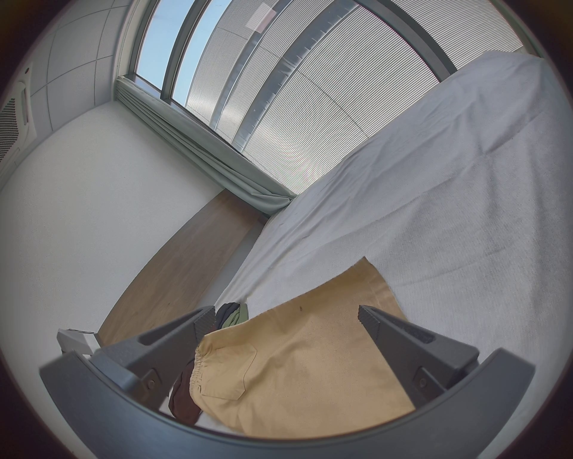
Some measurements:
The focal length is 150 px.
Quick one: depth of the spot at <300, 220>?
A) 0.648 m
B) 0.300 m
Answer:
A
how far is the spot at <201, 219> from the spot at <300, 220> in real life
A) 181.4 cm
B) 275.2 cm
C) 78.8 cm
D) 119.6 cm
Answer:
C
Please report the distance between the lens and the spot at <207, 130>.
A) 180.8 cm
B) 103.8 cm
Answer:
B
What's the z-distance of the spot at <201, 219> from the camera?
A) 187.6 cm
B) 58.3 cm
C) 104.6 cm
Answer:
C
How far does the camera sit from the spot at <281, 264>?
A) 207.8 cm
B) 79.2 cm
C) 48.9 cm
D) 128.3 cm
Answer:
C
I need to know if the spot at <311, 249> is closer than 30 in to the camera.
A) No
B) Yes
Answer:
B
